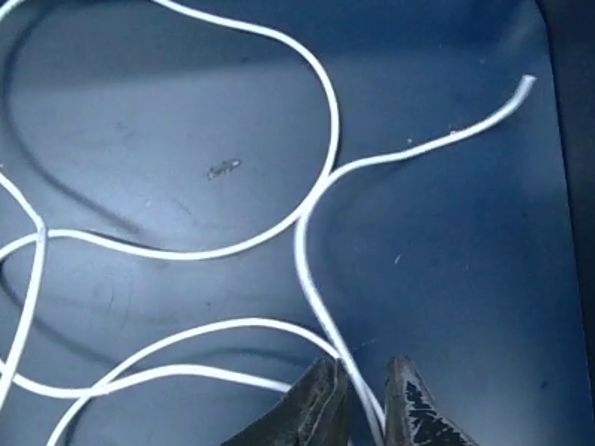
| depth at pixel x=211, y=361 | 6.8 inches |
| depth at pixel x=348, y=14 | 7.0 inches |
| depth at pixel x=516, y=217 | 6.8 inches |
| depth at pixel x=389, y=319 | 6.8 inches |
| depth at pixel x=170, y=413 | 6.8 inches |
